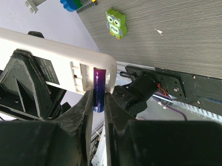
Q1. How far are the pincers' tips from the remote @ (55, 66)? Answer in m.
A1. 0.046 m

